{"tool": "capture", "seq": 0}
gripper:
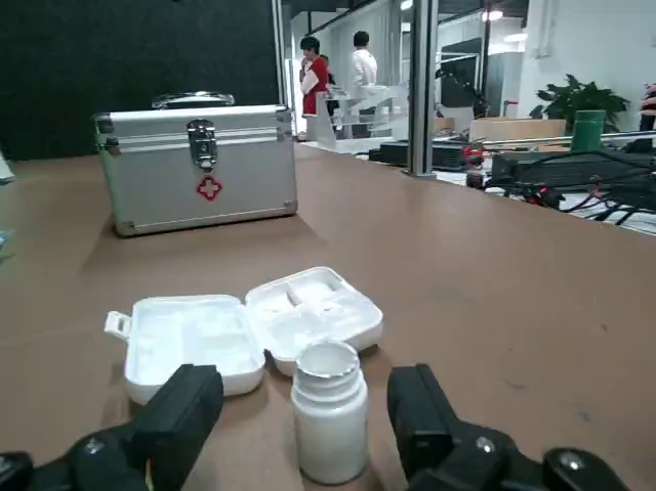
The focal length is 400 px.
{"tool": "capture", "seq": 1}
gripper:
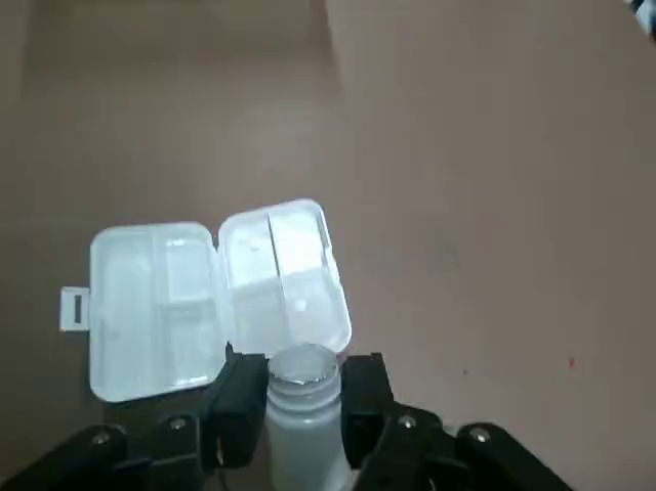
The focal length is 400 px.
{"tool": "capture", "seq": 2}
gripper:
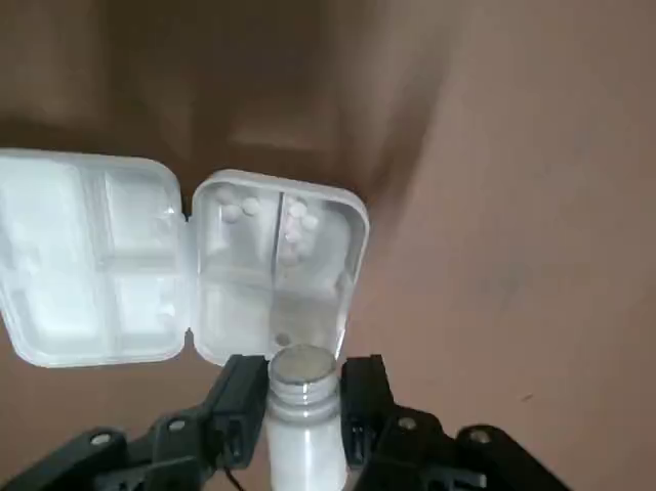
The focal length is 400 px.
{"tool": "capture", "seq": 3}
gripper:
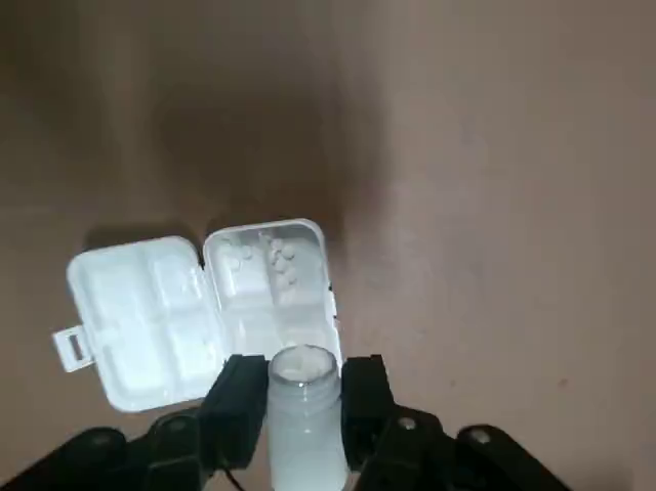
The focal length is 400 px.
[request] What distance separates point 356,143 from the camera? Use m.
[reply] 0.238 m
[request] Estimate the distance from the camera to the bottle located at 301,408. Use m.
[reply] 0.129 m
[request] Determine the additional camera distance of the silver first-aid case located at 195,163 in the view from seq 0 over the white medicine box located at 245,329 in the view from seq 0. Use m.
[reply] 0.249 m
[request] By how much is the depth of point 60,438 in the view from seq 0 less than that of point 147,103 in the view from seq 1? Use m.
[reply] 0.133 m
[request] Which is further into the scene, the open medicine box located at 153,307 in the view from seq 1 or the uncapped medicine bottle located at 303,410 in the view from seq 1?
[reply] the open medicine box
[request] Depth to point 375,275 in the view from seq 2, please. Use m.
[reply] 0.211 m
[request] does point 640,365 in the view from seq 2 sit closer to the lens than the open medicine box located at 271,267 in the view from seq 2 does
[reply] no
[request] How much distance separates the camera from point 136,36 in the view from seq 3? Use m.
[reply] 0.222 m
